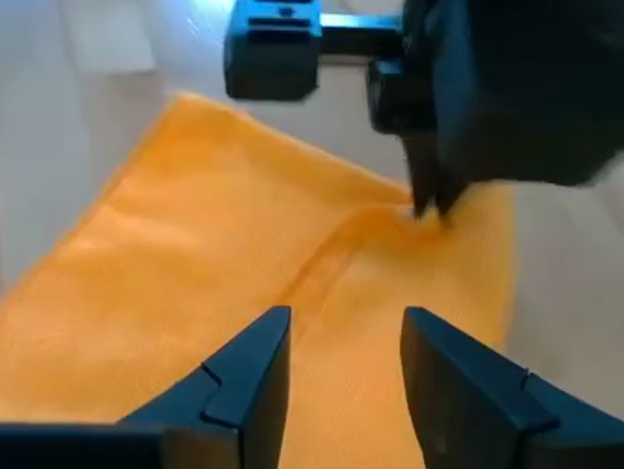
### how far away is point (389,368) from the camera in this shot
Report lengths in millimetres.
221 mm

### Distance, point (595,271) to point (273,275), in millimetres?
184 mm

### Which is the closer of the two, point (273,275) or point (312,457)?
Point (312,457)

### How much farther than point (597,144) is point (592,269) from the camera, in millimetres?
149 mm

